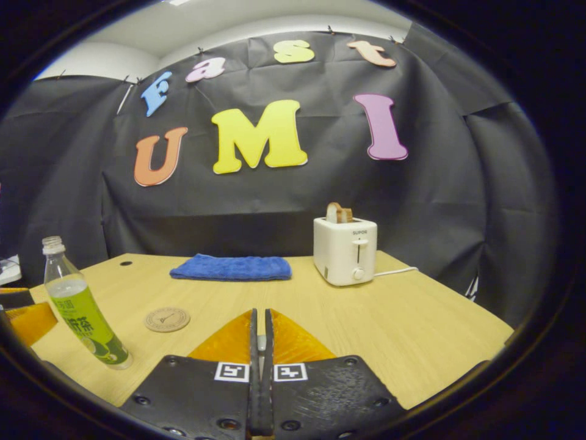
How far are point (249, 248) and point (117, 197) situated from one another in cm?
77.5

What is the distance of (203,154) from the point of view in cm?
67.8

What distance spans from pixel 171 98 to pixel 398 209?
3.992 ft

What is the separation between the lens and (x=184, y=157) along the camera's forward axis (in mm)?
683

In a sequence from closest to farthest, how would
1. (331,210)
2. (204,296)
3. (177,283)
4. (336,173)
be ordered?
(204,296), (177,283), (331,210), (336,173)

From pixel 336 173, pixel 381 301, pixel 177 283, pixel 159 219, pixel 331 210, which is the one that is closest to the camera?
pixel 381 301

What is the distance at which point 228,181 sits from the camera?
67.6 centimetres

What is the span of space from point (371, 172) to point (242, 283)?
569 mm

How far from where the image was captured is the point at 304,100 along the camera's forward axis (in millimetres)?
628

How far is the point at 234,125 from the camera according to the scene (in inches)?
26.10

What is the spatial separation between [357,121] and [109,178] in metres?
1.214

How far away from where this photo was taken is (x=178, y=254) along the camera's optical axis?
27.57 inches

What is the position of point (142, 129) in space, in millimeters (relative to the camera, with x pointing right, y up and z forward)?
(-774, 567, 695)

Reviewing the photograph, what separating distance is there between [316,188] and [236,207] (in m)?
0.293

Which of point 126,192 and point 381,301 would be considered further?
point 126,192

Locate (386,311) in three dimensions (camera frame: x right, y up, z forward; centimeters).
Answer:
(18.6, -19.1, 30.1)

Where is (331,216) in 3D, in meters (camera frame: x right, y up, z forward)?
(0.114, 0.013, 0.558)

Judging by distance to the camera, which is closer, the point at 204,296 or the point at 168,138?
the point at 204,296

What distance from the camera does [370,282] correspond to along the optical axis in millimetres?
448

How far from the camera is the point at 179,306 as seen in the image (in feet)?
1.028

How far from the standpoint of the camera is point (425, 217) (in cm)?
60.4

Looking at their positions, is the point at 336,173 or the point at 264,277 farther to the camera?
the point at 336,173

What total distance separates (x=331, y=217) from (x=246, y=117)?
0.547 m
